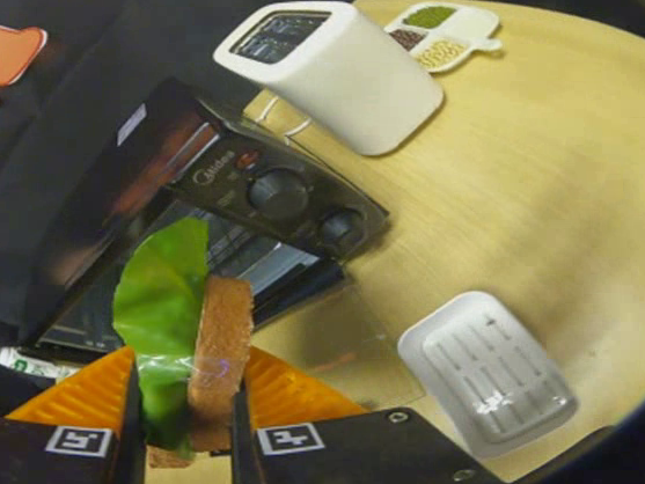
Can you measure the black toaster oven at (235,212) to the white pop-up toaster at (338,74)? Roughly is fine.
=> 15 cm
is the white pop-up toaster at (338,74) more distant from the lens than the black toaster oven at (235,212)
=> Yes
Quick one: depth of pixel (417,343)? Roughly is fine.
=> 26 cm
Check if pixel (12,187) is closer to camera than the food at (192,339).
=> No
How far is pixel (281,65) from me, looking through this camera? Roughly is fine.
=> 26 cm
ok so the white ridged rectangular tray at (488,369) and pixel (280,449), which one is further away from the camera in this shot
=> The white ridged rectangular tray at (488,369)
